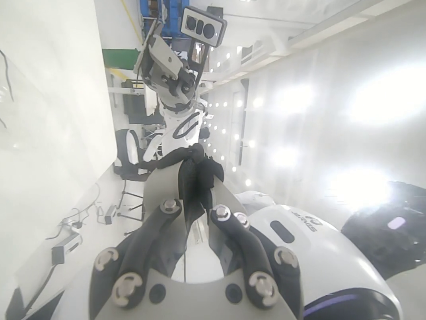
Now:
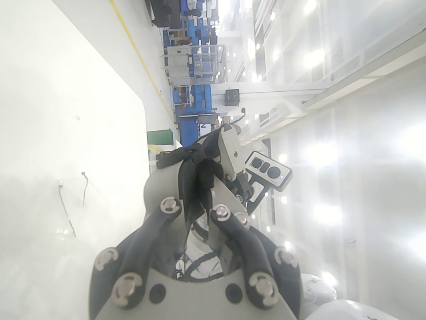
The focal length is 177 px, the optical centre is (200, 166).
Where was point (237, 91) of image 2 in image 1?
[221, 10]
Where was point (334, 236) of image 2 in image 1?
[287, 176]
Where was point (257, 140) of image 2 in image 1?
[236, 79]
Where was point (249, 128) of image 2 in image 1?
[229, 64]
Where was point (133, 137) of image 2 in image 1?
[78, 33]
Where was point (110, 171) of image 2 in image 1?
[47, 66]
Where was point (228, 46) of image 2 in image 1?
out of view
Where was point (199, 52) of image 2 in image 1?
out of view
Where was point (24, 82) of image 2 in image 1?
out of view
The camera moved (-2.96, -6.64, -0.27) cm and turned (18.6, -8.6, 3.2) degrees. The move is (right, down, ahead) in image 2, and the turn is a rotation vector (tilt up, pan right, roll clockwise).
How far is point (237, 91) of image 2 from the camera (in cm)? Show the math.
Same point in image 1: (221, 10)
Lens distortion: small
Corrected for the turn = (221, 10) rotated by (-18.6, 8.6, -3.2) degrees = (236, 88)
Shift in y = 88 - 91 = -3 px, too small to triangulate
Depth by eye ≈ 628.1 cm
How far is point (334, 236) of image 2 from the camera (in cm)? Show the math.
Same point in image 1: (287, 176)
Lens distortion: small
Corrected for the turn = (287, 176) rotated by (-18.6, 8.6, -3.2) degrees = (334, 234)
Shift in y = 234 - 236 = -2 px, too small to triangulate
Depth by eye ≈ 565.2 cm
